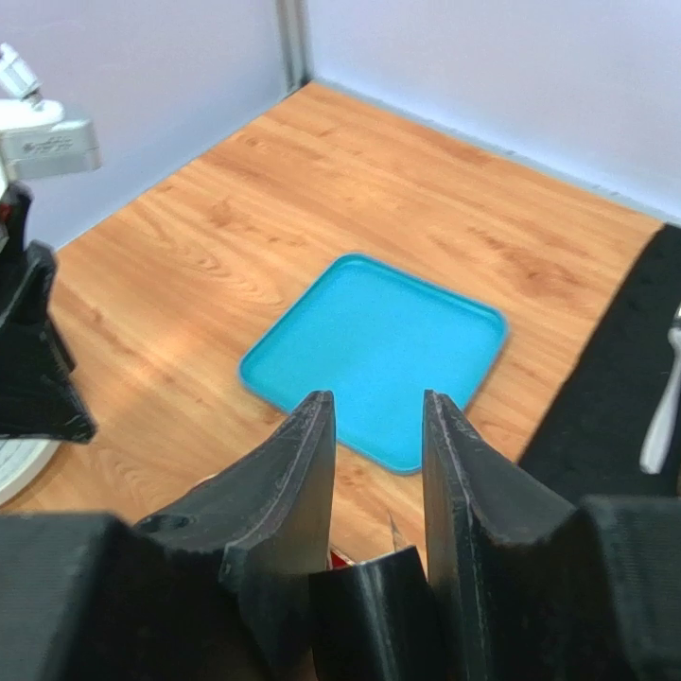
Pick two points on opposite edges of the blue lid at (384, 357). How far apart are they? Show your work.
True size ≈ 18.9 cm
Endpoints: (292, 306), (468, 404)
Size in the image = √((468 - 292)² + (404 - 306)²) = 201 px
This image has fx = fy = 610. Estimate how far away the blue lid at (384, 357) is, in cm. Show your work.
Distance from the camera = focal length × true size / size in the image = 610 × 18.9 / 201 = 57.4 cm
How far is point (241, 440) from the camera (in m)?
0.50
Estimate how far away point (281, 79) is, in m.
0.86
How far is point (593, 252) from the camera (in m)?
0.62
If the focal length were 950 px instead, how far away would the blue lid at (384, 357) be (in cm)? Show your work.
Distance from the camera = focal length × true size / size in the image = 950 × 18.9 / 201 = 89.3 cm
